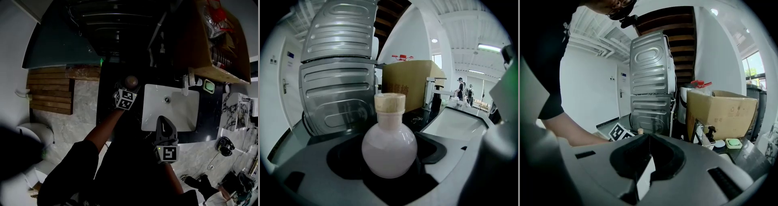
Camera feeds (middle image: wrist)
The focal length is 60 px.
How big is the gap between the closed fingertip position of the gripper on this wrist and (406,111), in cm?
39.5

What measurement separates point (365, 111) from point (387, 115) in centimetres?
39.1

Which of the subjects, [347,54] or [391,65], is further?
[391,65]

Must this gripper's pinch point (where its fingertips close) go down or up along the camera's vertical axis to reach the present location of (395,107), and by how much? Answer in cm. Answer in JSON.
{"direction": "up", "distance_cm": 4.9}

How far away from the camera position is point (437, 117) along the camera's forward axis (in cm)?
22.8

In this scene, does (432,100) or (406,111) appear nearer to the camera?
(432,100)

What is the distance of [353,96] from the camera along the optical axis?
34.9 centimetres

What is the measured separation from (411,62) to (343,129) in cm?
67.0

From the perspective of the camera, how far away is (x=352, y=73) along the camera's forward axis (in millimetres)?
312

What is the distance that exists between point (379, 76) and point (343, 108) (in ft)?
2.91

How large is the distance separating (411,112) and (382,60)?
79.05 inches

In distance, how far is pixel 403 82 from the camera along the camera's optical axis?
1.476 feet

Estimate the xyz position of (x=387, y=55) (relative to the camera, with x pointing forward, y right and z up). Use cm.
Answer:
(143.8, -5.7, 132.7)

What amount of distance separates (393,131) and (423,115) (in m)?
0.23

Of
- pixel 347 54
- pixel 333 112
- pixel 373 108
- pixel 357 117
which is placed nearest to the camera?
pixel 347 54

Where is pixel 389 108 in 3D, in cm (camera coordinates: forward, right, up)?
(6.9, 0.0, -0.6)

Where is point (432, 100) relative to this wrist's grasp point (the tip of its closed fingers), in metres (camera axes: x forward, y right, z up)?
(0.170, 0.220, 0.069)

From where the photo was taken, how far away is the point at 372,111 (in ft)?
1.49

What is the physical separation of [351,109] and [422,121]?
0.40 m

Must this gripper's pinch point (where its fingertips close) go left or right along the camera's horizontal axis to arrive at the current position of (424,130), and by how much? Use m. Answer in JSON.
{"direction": "right", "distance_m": 0.099}

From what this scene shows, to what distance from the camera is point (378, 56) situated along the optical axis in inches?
64.99

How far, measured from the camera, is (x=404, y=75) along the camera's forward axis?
428 mm

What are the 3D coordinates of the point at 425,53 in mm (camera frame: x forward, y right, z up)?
(678, 548, 745)

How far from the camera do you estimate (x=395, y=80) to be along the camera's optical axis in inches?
20.27

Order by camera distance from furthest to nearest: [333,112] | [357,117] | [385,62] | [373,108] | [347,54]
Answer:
1. [385,62]
2. [373,108]
3. [357,117]
4. [333,112]
5. [347,54]

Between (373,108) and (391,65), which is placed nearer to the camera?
(373,108)

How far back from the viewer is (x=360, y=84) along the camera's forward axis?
0.36 meters
